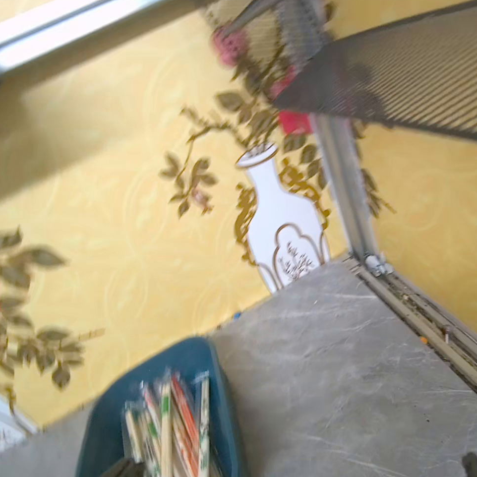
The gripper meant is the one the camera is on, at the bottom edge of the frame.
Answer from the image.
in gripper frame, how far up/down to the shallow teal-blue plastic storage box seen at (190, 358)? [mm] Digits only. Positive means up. -205
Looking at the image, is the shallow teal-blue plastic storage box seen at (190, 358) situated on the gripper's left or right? left
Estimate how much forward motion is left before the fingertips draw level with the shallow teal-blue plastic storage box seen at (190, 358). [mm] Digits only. 308
